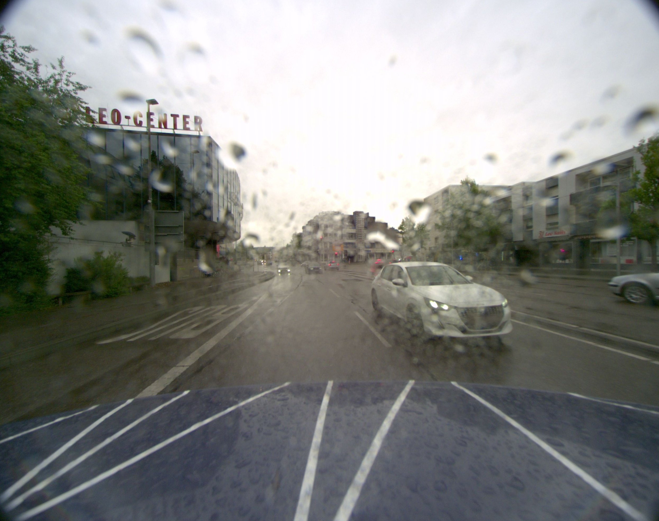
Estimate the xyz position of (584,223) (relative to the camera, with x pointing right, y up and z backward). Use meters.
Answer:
(21.95, 3.19, -20.44)

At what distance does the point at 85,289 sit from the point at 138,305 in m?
3.43

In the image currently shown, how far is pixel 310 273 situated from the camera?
95.0 feet

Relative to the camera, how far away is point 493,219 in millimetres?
25427

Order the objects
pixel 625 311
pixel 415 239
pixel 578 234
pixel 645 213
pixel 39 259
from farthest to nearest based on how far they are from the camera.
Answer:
pixel 415 239 → pixel 578 234 → pixel 645 213 → pixel 39 259 → pixel 625 311

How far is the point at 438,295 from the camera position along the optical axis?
5.04 metres

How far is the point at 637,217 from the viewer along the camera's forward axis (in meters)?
13.6

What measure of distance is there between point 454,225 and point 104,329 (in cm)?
3155

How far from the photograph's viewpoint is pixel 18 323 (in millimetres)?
7277

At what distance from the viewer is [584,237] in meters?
20.7

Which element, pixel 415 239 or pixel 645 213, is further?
pixel 415 239

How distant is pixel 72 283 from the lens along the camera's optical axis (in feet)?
36.9

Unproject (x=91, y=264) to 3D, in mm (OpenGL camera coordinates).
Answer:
(-11589, -215, -11811)

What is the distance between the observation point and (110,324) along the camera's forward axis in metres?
6.67

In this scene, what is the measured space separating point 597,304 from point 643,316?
161 centimetres

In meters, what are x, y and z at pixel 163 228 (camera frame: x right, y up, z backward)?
(-11.39, 2.21, -16.60)

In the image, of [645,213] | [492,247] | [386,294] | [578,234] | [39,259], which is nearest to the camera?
[386,294]

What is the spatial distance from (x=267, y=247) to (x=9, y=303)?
71.4 m

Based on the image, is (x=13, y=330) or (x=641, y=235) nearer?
(x=13, y=330)

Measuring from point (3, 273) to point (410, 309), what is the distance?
485 inches

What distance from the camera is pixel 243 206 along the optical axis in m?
30.8

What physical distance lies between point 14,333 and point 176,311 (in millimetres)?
3514

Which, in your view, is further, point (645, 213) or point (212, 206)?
point (212, 206)
